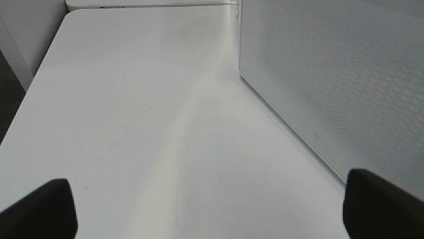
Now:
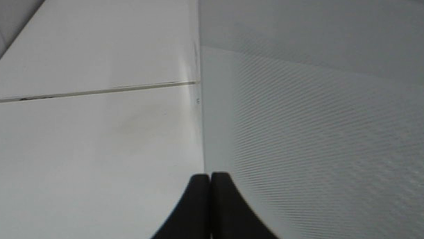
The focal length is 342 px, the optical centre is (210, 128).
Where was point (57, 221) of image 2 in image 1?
[137, 91]
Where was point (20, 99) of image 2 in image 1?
[100, 7]
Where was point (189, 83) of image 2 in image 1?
[230, 3]
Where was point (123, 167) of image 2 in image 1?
[179, 62]
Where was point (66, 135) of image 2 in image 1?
[137, 36]
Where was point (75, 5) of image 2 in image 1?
out of view
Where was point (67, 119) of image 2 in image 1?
[137, 25]
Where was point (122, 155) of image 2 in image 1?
[178, 54]
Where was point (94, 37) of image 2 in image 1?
out of view
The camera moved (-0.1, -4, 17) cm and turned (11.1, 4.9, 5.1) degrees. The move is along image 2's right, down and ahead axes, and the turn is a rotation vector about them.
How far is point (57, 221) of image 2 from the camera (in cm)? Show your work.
Match in image 1: (137, 91)
Lens distortion: small
Without the rotation = (137, 91) rotated by (-11.1, -4.9, -5.1) degrees = (106, 165)
Parallax in y = 165 - 221 = -56 px
Pixels from centre = 165 - 128 = 37 px
Depth = (focal length * move down - pixels from centre * move ahead) / parallax = (342 * (-4) - 37 * 17) / (-56) = (-1368 - 629) / (-56) = -1997 / (-56) = 35.7 cm
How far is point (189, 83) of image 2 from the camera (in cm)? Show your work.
Match in image 1: (230, 3)
Lens distortion: small
Without the rotation = (230, 3) rotated by (-11.1, -4.9, -5.1) degrees = (193, 74)
Parallax in y = 74 - 83 = -9 px, too small to triangulate
Depth ~ 57.0 cm
